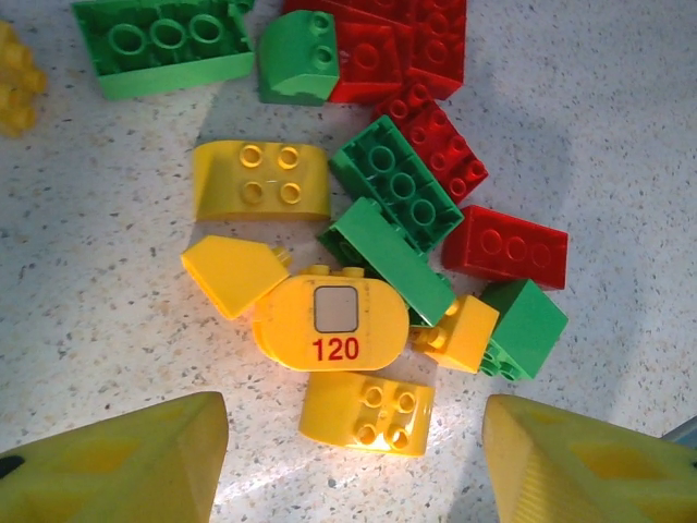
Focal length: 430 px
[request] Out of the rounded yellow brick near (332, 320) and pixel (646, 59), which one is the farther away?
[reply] pixel (646, 59)
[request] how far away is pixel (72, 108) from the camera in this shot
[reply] 0.178 m
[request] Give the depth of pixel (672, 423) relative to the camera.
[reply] 0.271 m
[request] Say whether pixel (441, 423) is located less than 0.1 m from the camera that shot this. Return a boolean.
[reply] false
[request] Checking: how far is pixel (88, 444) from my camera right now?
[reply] 0.070 m
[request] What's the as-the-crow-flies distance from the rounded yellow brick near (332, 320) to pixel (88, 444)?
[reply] 0.109 m
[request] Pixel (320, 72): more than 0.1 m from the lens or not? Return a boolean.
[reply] true
